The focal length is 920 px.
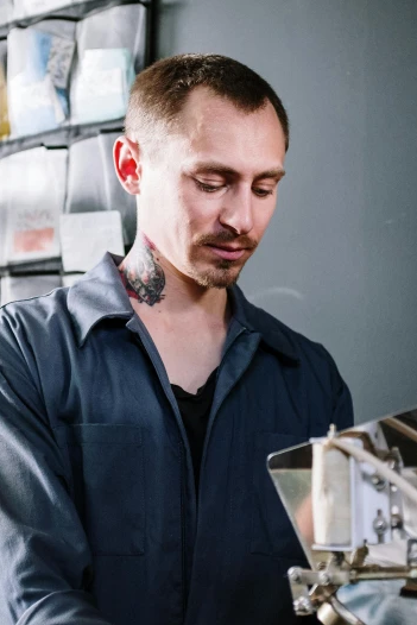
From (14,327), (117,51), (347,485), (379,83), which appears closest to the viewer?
(347,485)

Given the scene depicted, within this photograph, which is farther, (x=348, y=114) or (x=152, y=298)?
(x=348, y=114)

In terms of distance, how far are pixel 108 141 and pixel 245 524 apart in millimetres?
1195

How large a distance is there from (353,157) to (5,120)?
1.10 metres

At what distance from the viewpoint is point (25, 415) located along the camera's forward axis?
1.33 meters

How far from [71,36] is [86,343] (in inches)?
49.5

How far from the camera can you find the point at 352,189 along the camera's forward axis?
1.95 metres

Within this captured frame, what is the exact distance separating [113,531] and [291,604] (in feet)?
1.06

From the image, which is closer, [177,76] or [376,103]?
[177,76]

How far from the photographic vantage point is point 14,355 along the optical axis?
1402 mm

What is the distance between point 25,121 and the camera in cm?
251

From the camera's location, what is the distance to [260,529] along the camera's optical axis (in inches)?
58.3

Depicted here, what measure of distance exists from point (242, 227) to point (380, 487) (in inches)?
24.5

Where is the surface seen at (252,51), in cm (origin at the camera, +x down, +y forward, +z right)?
(-61, 214, 10)

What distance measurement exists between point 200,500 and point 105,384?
23 centimetres

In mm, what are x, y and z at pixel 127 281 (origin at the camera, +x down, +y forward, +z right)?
(-56, 1639, -144)

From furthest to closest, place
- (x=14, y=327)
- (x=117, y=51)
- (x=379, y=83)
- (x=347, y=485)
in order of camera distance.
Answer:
(x=117, y=51), (x=379, y=83), (x=14, y=327), (x=347, y=485)

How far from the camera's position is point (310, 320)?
2000mm

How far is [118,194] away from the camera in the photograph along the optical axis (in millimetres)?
2305

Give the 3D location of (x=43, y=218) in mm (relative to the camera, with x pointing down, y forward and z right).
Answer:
(-253, 2448, -442)

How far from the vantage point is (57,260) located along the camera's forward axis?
2400 mm

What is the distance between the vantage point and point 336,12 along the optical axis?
2.01m
